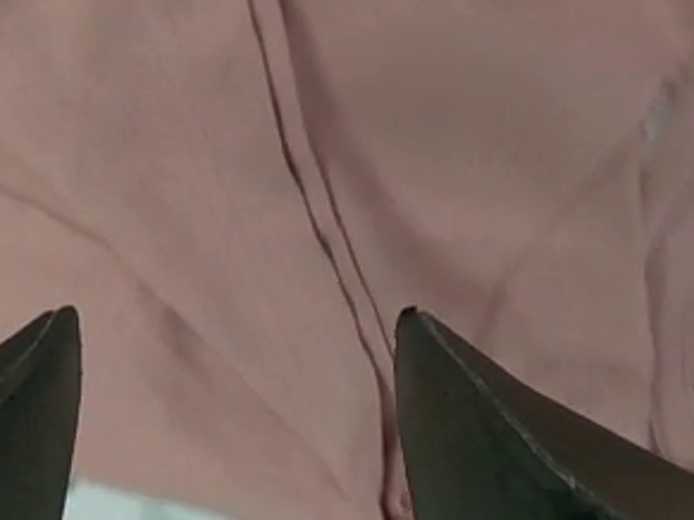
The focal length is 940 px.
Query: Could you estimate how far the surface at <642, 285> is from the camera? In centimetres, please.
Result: 22.4 centimetres.
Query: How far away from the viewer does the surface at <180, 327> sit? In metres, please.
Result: 0.249 metres.
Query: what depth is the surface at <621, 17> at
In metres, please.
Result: 0.200 metres.
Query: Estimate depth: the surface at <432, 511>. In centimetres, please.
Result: 12.5 centimetres.
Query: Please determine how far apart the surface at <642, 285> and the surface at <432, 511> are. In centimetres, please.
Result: 11.7 centimetres.
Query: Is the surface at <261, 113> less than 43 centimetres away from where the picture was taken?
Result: Yes.
